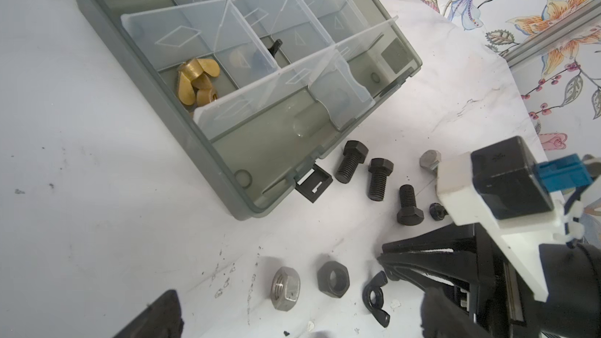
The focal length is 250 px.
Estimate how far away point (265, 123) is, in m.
0.229
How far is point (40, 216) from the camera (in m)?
0.137
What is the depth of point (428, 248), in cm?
20.9
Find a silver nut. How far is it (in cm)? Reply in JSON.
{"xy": [286, 289], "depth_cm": 16.7}
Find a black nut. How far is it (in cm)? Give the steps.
Location: (332, 278)
Opposite edges: (318, 270), (348, 287)
Size in the image = √((348 − 318)² + (287 − 270)²) = 34 px
True size ≈ 2.8 cm
Distance from the camera = focal length × true size / size in the image = 250 × 2.8 / 34 = 20.6 cm
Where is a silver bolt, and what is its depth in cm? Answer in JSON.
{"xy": [430, 160], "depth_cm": 32.1}
